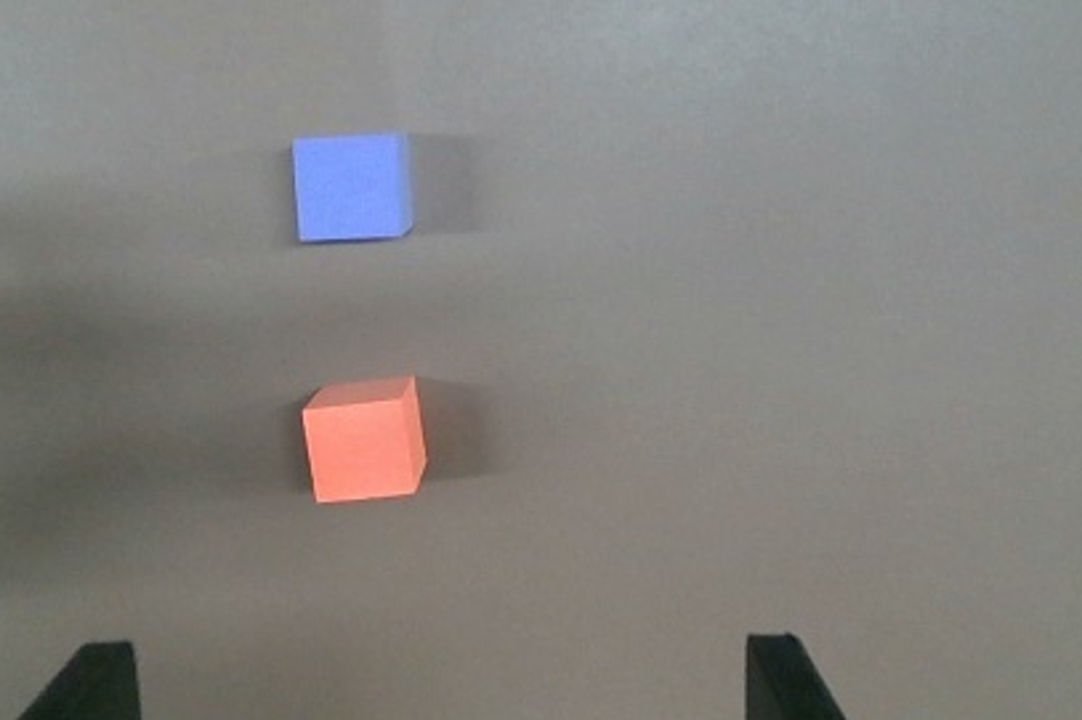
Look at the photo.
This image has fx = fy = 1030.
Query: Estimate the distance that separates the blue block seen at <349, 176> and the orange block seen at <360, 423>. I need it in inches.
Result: 5.9 inches
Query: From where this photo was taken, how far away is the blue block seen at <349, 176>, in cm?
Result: 60.0 centimeters
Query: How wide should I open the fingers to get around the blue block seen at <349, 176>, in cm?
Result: 6.7 centimeters
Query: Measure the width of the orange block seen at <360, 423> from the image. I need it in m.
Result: 0.071 meters
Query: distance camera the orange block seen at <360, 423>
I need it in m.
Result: 0.627 meters
